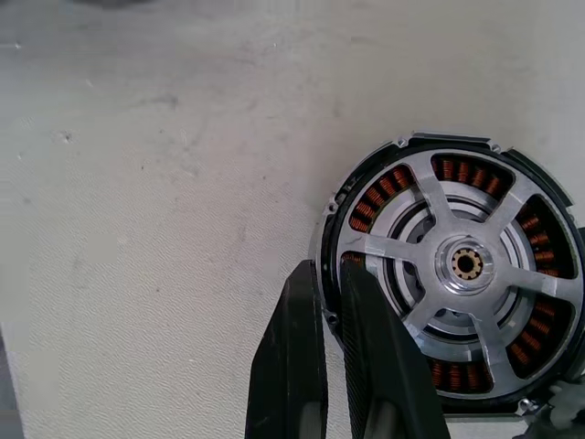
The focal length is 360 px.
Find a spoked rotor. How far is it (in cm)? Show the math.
Pixel: (466, 265)
Edge pixels: (446, 402), (453, 138)
Size in the image = sqrt((453 - 446)^2 + (402 - 138)^2) = 264 px
Physical size: about 7.6 cm
Distance = focal length * physical size / size in the image = 360 * 7.6 / 264 = 10.4 cm
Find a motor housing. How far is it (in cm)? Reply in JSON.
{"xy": [384, 196], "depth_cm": 11.1}
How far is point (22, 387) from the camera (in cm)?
12.6
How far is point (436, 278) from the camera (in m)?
0.100
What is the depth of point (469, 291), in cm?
9.9
